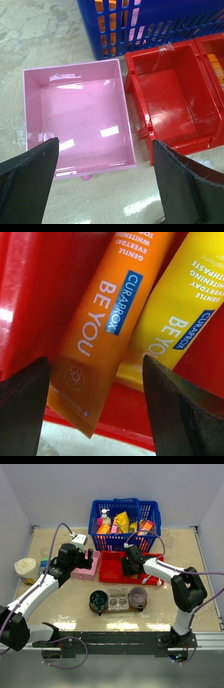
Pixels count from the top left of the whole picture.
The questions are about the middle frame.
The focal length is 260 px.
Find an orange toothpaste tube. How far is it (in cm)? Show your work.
Pixel: (114, 300)
Endpoints: (91, 281), (144, 303)
Span in the image = sqrt((144 - 91)**2 + (303 - 281)**2) = 57 px
Actual span ~ 2.8 cm
Distance from the camera = focal length * actual span / span in the image = 260 * 2.8 / 57 = 12.8 cm
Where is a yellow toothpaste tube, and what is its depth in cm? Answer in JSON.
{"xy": [204, 281], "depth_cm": 11.0}
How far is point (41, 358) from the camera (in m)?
0.14
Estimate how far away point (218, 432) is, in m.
0.06
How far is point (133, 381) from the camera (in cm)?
15.8
